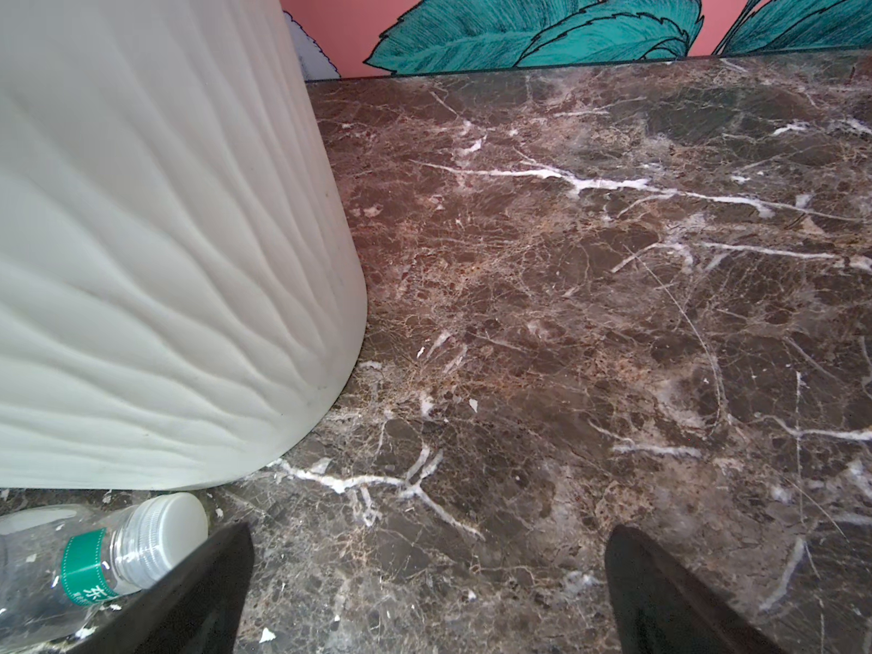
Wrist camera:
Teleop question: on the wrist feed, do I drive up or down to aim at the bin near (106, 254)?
up

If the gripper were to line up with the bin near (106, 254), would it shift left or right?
left

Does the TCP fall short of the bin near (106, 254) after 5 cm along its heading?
no

